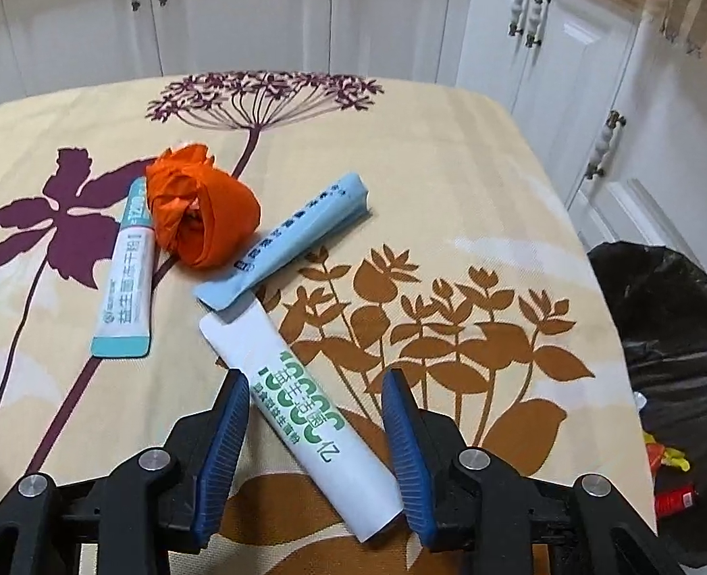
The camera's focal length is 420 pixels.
Looking at the surface at [522, 115] and the surface at [331, 262], what sits nearer the lens is the surface at [331, 262].
Looking at the surface at [514, 534] and the surface at [271, 53], what sits nearer the lens is the surface at [514, 534].
Looking at the surface at [134, 413] and the surface at [625, 244], what sits nearer the lens is the surface at [134, 413].
